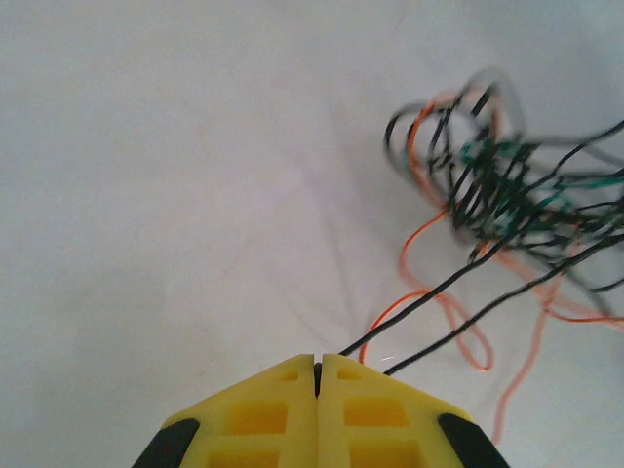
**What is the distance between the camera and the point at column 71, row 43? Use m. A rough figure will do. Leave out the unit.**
0.14

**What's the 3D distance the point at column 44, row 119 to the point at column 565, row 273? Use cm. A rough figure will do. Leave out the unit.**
29

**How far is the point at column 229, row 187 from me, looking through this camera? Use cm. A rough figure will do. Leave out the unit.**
16

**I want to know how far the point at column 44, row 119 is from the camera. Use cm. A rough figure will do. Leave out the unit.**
13

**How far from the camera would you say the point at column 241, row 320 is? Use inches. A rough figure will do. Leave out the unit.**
6

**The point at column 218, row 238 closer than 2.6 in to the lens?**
No.

